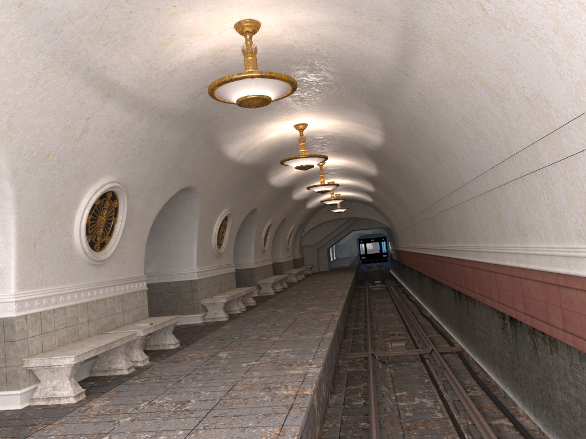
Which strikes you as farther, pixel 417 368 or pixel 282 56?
pixel 417 368

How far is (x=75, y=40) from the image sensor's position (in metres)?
4.79

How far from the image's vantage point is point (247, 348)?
7658mm

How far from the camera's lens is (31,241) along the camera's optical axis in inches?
227

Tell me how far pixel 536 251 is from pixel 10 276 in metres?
5.65

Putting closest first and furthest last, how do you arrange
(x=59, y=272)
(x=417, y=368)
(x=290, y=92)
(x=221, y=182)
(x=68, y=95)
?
(x=68, y=95) → (x=290, y=92) → (x=59, y=272) → (x=417, y=368) → (x=221, y=182)

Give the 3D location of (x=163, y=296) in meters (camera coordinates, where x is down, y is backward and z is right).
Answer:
(1.74, -11.50, -2.94)

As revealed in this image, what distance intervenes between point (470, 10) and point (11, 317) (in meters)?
5.40

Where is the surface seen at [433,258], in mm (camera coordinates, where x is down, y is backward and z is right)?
(1063, -13763, 3810)

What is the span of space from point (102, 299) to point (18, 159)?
8.90 ft

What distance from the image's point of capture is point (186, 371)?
6.49 m

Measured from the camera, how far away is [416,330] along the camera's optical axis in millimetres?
13731

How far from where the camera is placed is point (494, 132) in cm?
544

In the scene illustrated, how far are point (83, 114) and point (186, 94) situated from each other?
170cm

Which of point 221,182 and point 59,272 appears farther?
point 221,182

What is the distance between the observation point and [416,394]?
8.43 metres

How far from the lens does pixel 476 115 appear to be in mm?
5594

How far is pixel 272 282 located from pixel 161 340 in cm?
910

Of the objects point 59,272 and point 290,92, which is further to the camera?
point 59,272

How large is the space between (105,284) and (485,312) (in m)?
6.13

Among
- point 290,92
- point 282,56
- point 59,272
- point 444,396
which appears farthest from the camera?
point 444,396

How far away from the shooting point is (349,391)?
28.0 ft

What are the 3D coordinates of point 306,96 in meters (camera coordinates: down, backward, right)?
(-2.09, -8.60, 0.23)
